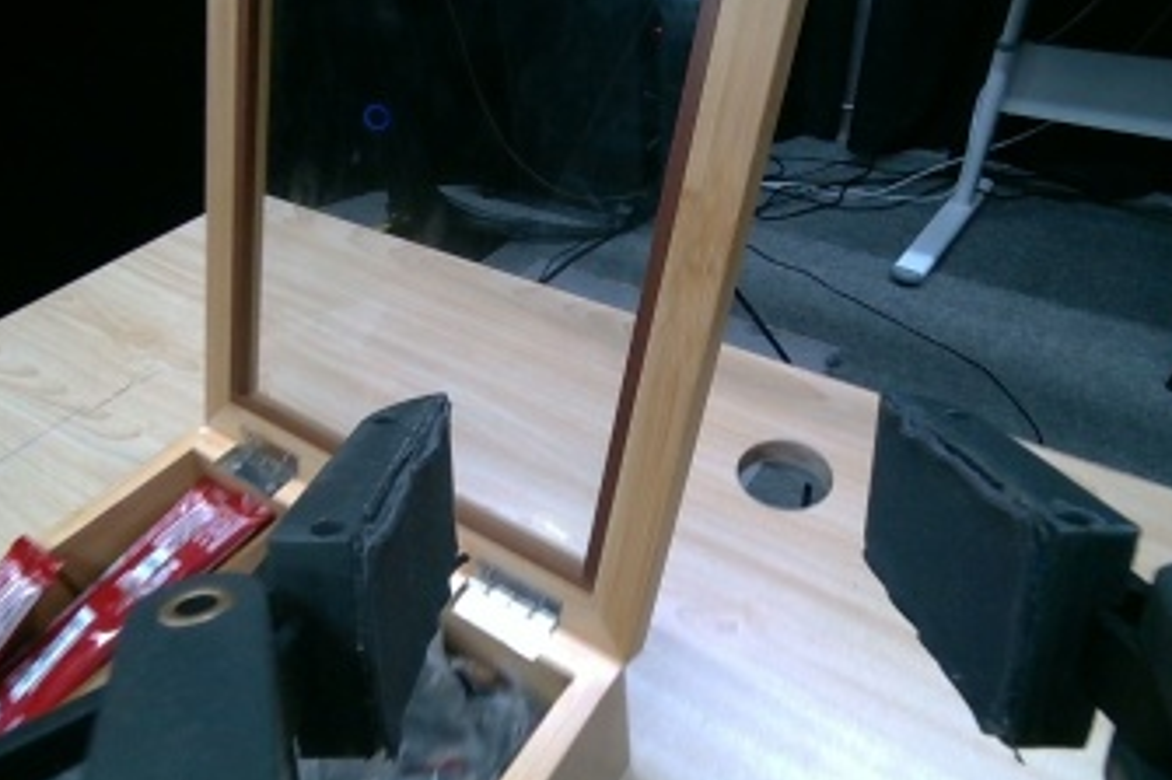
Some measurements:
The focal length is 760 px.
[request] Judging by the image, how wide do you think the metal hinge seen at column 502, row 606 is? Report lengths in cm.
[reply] 2 centimeters
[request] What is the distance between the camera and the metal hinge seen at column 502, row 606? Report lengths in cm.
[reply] 27 centimeters
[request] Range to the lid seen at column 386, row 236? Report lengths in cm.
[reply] 28 centimeters
